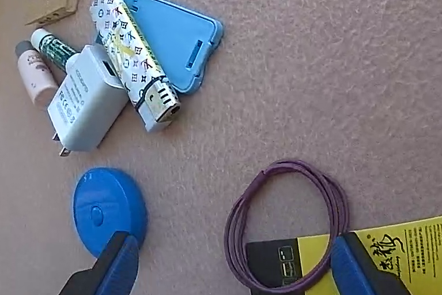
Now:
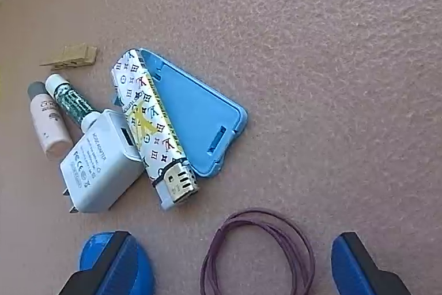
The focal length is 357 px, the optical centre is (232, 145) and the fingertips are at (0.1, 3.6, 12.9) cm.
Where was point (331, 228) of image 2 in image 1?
[317, 125]
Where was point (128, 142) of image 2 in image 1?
[110, 73]
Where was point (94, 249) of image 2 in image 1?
[86, 188]
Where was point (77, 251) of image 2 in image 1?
[70, 195]
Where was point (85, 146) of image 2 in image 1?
[69, 83]
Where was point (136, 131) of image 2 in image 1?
[116, 59]
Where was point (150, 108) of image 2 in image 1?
[127, 34]
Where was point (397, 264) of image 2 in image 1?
[390, 156]
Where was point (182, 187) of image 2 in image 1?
[163, 104]
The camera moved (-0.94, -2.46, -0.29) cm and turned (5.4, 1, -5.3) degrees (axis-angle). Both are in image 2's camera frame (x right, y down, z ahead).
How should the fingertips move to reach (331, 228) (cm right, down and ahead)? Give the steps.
Match in image 1: (317, 125)
Lens distortion: small
Without the rotation = (317, 125) rotated by (-5.4, -1, 5.3) degrees = (310, 166)
Disparity in y = 166 − 228 = -62 px
Pixels from centre = 166 − 145 = 21 px
Depth = (focal length × move down − pixels from centre × move ahead) ÷ disparity = (357 × (-2.46) − 21 × (-0.29)) ÷ (-62) = (-878.22 − (-6.09)) ÷ (-62) = -872.13 ÷ (-62) = 14.1 cm
Right of the camera ≈ 4.1 cm
Down from the camera ≈ 3.4 cm
Offset = (right, down, depth) − fingertips = (4.1, 3.4, 14.1) − (0.1, 3.6, 12.9) = (4.0, -0.2, 1.2) cm
Would the fingertips close on that exact spot? maybe
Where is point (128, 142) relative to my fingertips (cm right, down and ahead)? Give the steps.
Match in image 1: (110, 73)
Lens distortion: too large to triangulate
Depth by eye ≈ 17.5 cm
Right of the camera = (x − centre x) × depth ÷ focal length = (128 − 232) × 17.5 ÷ 357 = -5.1 cm
Down from the camera = (y − centre y) × depth ÷ focal length = (142 − 145) × 17.5 ÷ 357 = -0.1 cm
Offset = (right, down, depth) − fingertips = (-5.1, -0.1, 17.5) − (0.1, 3.6, 12.9) = (-5.2, -3.7, 4.6) cm
Would the fingertips close on that exact spot? no
